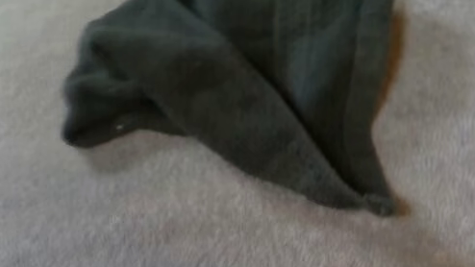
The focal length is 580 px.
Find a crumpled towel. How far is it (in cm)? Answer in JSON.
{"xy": [247, 97], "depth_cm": 34.9}
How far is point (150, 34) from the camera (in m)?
0.38
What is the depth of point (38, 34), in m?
0.49
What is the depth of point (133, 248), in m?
0.37
